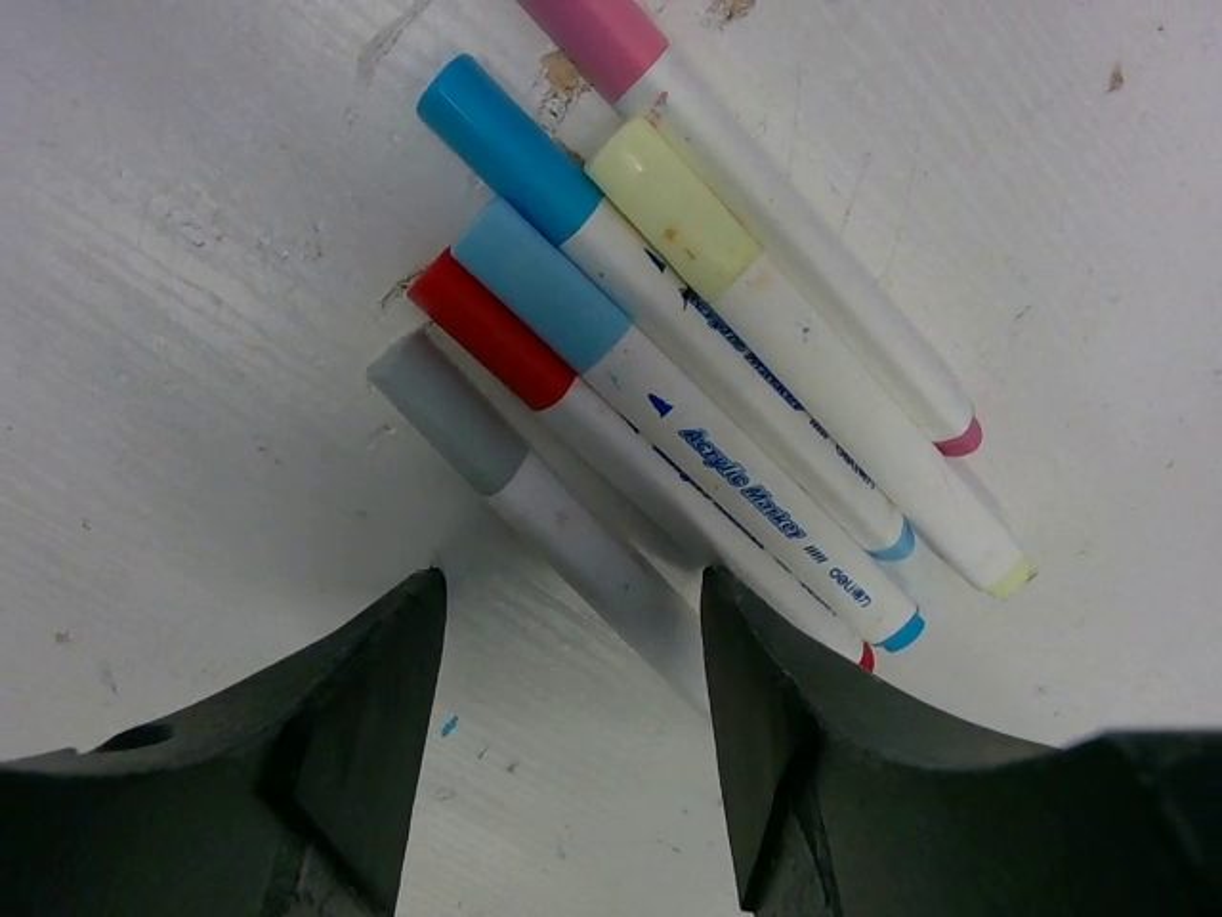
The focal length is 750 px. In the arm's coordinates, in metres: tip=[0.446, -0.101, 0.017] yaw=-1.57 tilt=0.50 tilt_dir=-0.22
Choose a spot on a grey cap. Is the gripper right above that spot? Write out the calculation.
Grey cap: pixel (413, 373)
Going straight down, the gripper lands at: (581, 581)
Offset right in the image ≈ -0.030 m
Offset up in the image ≈ 0.043 m
Image right, in the arm's axes = (cos(yaw), sin(yaw)) = (cos(-1.57), sin(-1.57)) = (0.001, -1.000)
Image up, in the arm's axes = (-sin(yaw), cos(yaw)) = (1.000, 0.001)
Move = offset right · image right + offset up · image up = -0.030 · (0.001, -1.000) + 0.043 · (1.000, 0.001) = (0.043, 0.030) m
New position = tip + move = (0.446, -0.101) + (0.043, 0.030) = (0.489, -0.071) m
Distance to move = √(0.043² + 0.030²) = 0.052 m
Lined up (within 0.02 m)? 0.052 ≥ 0.02, so no
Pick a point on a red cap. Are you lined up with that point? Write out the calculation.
Red cap: pixel (451, 297)
Going straight down, the gripper lands at: (581, 581)
Offset right in the image ≈ -0.022 m
Offset up in the image ≈ 0.058 m
Image right, in the arm's axes = (cos(yaw), sin(yaw)) = (cos(-1.57), sin(-1.57)) = (0.001, -1.000)
Image up, in the arm's axes = (-sin(yaw), cos(yaw)) = (1.000, 0.001)
Move = offset right · image right + offset up · image up = -0.022 · (0.001, -1.000) + 0.058 · (1.000, 0.001) = (0.058, 0.022) m
New position = tip + move = (0.446, -0.101) + (0.058, 0.022) = (0.504, -0.079) m
Distance to move = √(0.058² + 0.022²) = 0.062 m
Lined up (within 0.02 m)? 0.062 ≥ 0.02, so no
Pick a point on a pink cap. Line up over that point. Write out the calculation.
Pink cap: pixel (613, 39)
Going straight down, the gripper lands at: (581, 581)
Offset right in the image ≈ 0.006 m
Offset up in the image ≈ 0.097 m
Image right, in the arm's axes = (cos(yaw), sin(yaw)) = (cos(-1.57), sin(-1.57)) = (0.001, -1.000)
Image up, in the arm's axes = (-sin(yaw), cos(yaw)) = (1.000, 0.001)
Move = offset right · image right + offset up · image up = 0.006 · (0.001, -1.000) + 0.097 · (1.000, 0.001) = (0.097, -0.006) m
New position = tip + move = (0.446, -0.101) + (0.097, -0.006) = (0.543, -0.107) m
Distance to move = √(0.097² + (-0.006)²) = 0.097 m
Lined up to begin with (within 0.02 m)? 0.097 ≥ 0.02, so no
